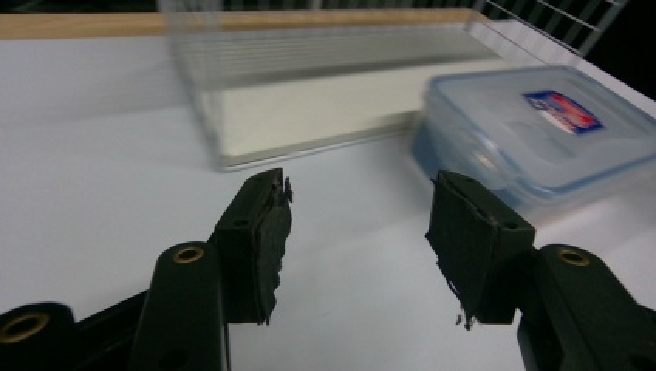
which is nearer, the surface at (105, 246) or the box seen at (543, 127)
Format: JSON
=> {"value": "surface at (105, 246)"}
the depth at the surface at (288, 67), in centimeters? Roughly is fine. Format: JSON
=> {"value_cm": 32}
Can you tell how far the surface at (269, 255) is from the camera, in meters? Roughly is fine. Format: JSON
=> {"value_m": 0.08}
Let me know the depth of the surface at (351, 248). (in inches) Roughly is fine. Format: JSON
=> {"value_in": 9}
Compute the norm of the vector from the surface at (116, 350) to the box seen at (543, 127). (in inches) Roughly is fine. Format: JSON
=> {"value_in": 10}
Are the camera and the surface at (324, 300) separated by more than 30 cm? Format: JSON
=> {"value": false}
